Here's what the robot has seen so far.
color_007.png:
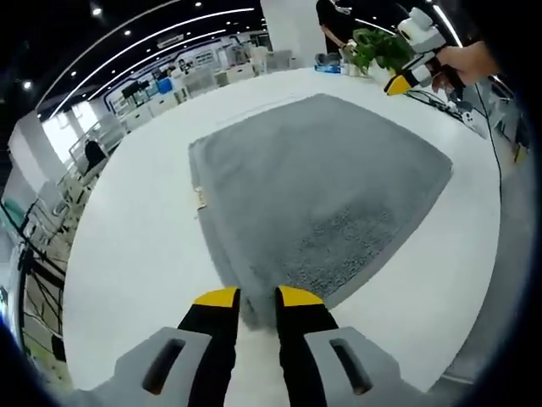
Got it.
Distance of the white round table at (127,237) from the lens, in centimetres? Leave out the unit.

19.8

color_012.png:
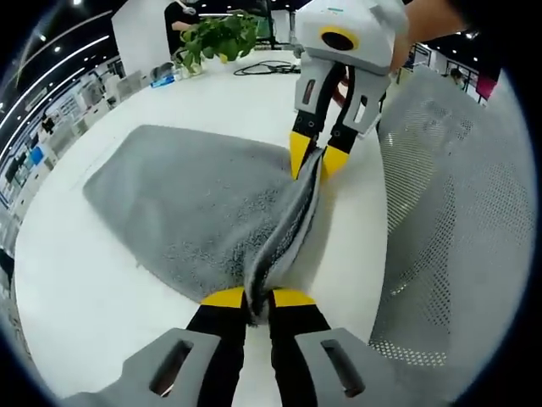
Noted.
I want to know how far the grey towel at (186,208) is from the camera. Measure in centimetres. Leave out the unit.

16.0

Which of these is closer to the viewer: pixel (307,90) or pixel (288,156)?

pixel (307,90)

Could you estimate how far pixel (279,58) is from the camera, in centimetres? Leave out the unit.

77.9

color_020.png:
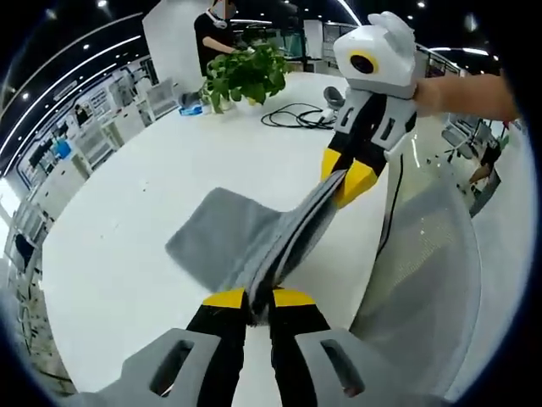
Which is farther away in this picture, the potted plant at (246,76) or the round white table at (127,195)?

potted plant

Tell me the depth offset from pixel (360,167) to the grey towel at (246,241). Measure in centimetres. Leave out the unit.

17.1

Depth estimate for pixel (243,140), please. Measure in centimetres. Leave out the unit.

55.2

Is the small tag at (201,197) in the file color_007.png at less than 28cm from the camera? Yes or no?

Yes.

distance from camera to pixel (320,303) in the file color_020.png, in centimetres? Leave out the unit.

24.2

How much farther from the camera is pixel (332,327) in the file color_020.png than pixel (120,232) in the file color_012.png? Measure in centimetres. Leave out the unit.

6.6

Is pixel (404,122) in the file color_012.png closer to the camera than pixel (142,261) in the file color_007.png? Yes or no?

No.

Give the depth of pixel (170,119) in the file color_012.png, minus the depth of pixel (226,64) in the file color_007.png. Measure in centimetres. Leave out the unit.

-234.7

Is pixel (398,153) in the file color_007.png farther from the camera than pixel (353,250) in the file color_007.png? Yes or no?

Yes.

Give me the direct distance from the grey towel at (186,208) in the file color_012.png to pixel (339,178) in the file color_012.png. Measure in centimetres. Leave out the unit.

16.8

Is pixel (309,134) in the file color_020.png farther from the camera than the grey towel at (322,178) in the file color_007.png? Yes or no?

Yes.

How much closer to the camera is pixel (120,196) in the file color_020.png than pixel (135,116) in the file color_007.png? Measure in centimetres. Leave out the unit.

142.3

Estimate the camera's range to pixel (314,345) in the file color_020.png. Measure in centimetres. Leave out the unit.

5.0

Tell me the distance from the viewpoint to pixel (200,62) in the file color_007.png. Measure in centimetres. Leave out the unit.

394.2

